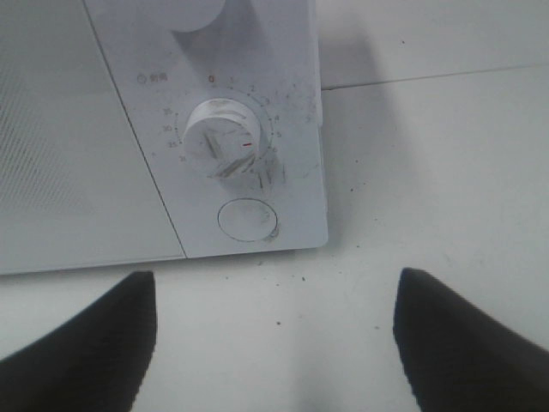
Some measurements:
**Question:** Can you tell how far the spot at [452, 179] is from the camera?
**Answer:** 329 mm

**Question:** Give the depth of the spot at [440, 140] relative to the camera.
**Answer:** 372 mm

**Question:** Please identify which of the spot at [349, 27] and the spot at [493, 109] is nearest the camera.
**Answer:** the spot at [493, 109]

**Question:** Which one's nearer, the spot at [350, 290] or the spot at [23, 21]?
**Answer:** the spot at [23, 21]

